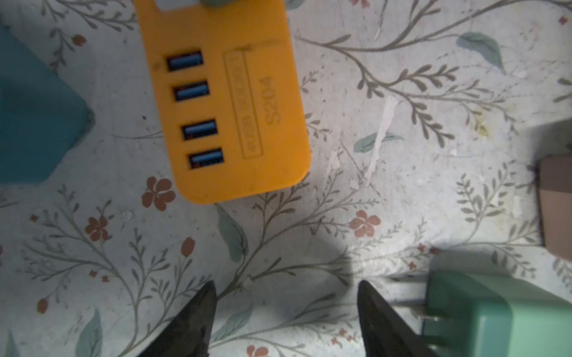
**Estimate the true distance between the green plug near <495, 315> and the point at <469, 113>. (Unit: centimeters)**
8.2 centimetres

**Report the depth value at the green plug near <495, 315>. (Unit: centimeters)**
7.8 centimetres

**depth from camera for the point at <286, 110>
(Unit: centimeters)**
6.8 centimetres

